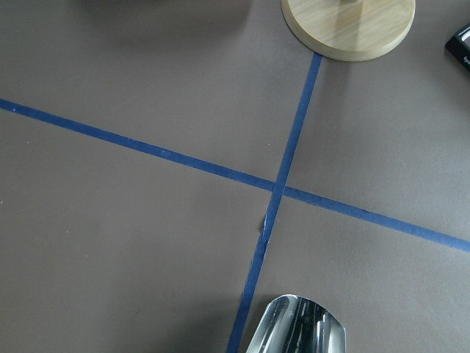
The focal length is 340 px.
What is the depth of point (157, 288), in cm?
32.0
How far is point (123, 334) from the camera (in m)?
0.311
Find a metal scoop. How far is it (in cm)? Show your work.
Location: (296, 325)
Edge pixels: (259, 323), (340, 323)
Size in the image = 340 − 259 = 81 px
Physical size ≈ 7.3 cm
Depth = focal length × physical size / size in the image = 340 × 7.3 / 81 = 30.6 cm
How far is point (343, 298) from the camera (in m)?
0.321
